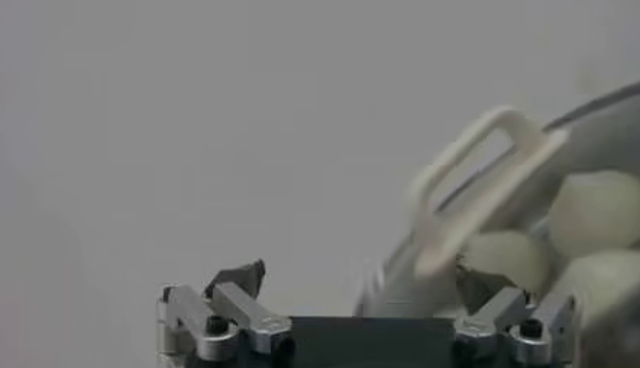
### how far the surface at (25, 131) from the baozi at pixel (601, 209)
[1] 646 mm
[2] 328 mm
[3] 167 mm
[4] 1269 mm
1

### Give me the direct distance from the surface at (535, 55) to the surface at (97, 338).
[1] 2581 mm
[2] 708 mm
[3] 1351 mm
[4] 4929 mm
2

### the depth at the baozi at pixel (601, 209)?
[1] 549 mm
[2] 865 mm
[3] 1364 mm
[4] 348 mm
4

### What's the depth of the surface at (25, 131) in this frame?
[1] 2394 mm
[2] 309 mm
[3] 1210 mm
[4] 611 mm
4

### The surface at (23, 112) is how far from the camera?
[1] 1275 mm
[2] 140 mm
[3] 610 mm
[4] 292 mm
3

